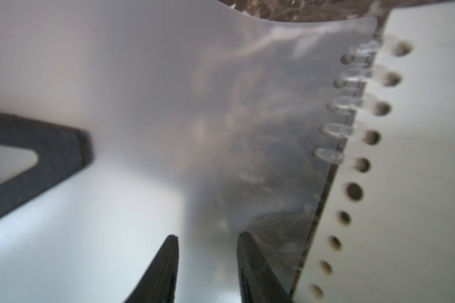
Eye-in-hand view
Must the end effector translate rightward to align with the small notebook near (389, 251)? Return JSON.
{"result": true}

